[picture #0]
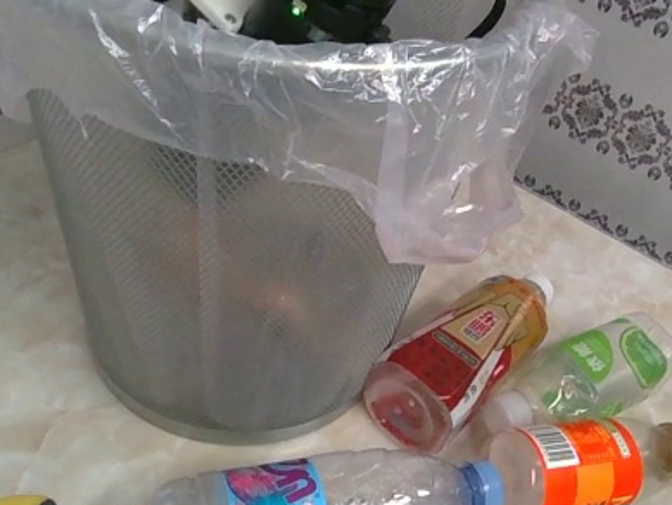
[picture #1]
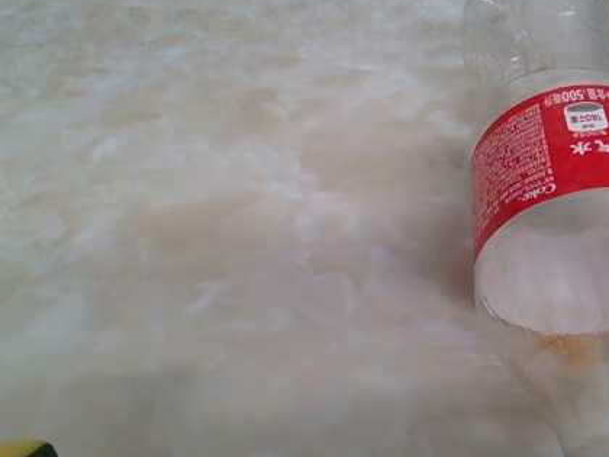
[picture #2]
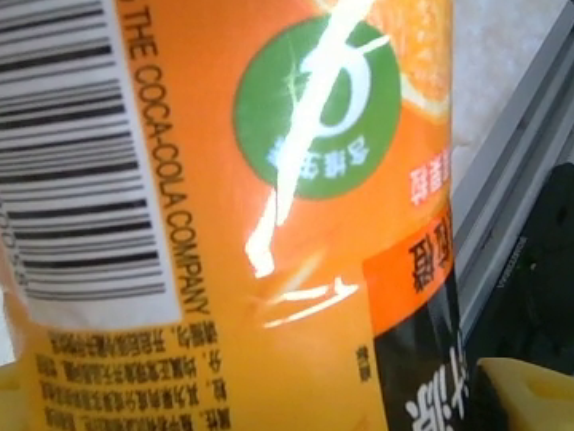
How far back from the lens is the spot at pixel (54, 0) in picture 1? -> The camera is 38 cm from the spot at pixel (54, 0) in picture 1.
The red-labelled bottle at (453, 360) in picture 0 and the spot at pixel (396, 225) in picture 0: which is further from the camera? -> The red-labelled bottle at (453, 360) in picture 0 is the farther one.
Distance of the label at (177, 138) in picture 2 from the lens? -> About 5 cm.
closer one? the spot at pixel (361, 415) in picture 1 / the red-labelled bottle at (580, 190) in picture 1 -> I'd say the red-labelled bottle at (580, 190) in picture 1.
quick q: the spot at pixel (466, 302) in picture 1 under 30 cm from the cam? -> Yes
